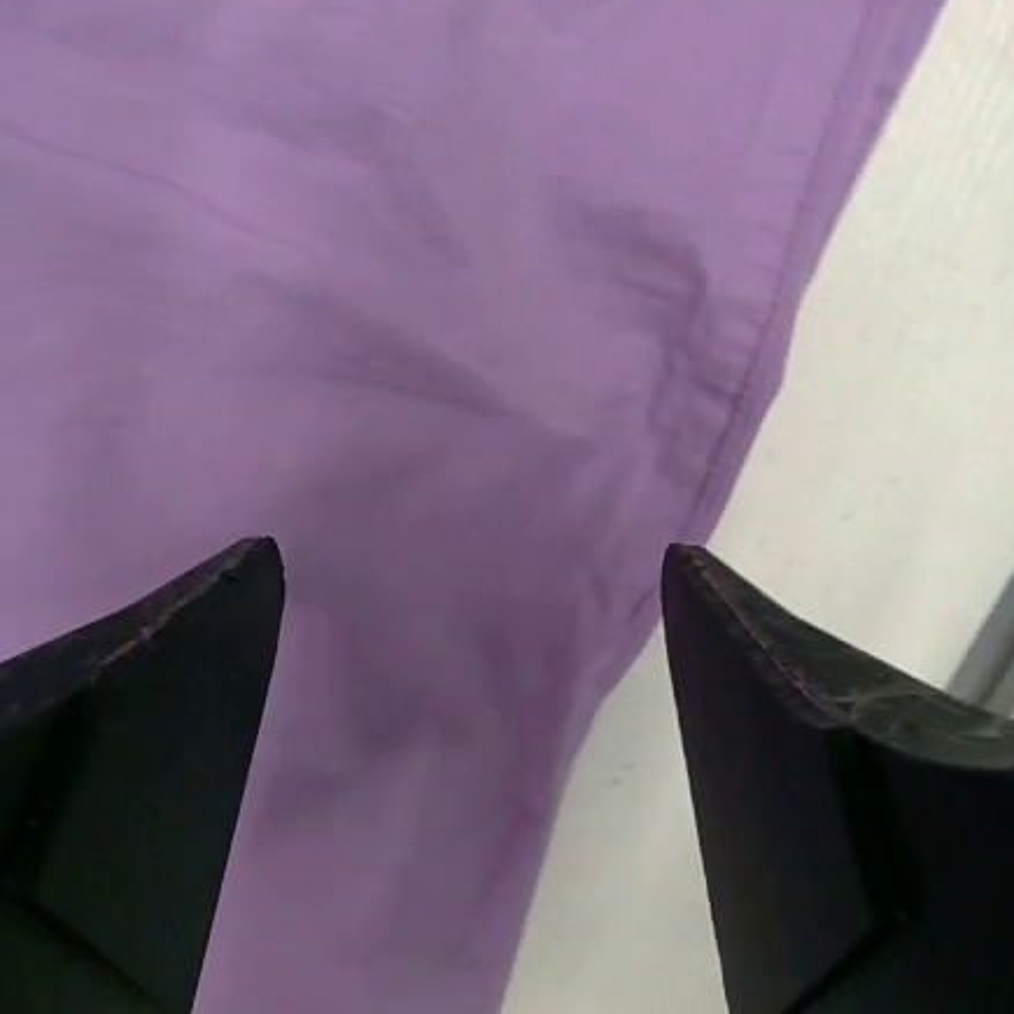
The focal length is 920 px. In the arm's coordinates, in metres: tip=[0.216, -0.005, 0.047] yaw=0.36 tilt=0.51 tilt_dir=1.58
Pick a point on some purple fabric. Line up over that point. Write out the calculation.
Purple fabric: at (376, 231)
Spot straight below the gripper: (441, 470)
Offset right in the picture: about -0.010 m
Offset up in the picture: about 0.049 m
Picture right, in the arm's axes = (cos(yaw), sin(yaw)) = (cos(0.36), sin(0.36)) = (0.936, 0.352)
Picture up, in the arm's axes = (-sin(yaw), cos(yaw)) = (-0.352, 0.936)
Move = offset right * picture right + offset up * picture up = -0.010 * (0.936, 0.352) + 0.049 * (-0.352, 0.936) = (-0.027, 0.042) m
Goal = tip + move = (0.216, -0.005) + (-0.027, 0.042) = (0.189, 0.037) m
Length of the move = sqrt((-0.027)^2 + 0.042^2) = 0.050 m
Lined up before moving (within 0.02 m)? 0.050 >= 0.02, so no
